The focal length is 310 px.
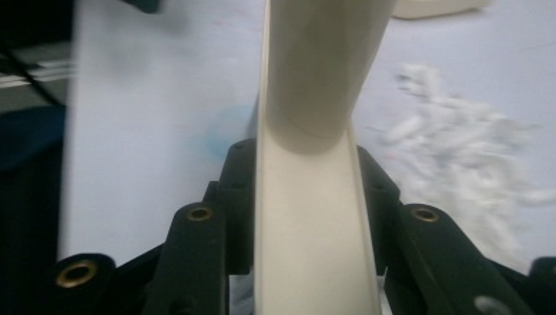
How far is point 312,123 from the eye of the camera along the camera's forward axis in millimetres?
85

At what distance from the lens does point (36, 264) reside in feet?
0.590

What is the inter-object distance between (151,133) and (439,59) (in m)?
0.221

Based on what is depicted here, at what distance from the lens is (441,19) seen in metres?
0.275

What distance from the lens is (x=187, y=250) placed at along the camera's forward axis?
0.061 m

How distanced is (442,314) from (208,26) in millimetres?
253

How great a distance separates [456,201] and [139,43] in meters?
0.241

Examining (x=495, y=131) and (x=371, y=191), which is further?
(x=495, y=131)

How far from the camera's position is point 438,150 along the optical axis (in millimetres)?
188

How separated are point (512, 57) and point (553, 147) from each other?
0.089m

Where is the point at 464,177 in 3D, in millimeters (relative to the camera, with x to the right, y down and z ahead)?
(106, 11, 179)

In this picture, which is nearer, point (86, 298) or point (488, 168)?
point (86, 298)

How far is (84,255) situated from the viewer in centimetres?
6.2

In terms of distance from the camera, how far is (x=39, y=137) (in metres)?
0.248

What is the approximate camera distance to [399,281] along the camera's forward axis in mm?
70

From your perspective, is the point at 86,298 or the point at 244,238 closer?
the point at 86,298

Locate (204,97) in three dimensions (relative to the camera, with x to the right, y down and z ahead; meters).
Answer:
(-0.049, -0.040, 0.207)

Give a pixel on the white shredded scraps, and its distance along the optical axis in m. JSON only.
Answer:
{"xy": [468, 157], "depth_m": 0.184}
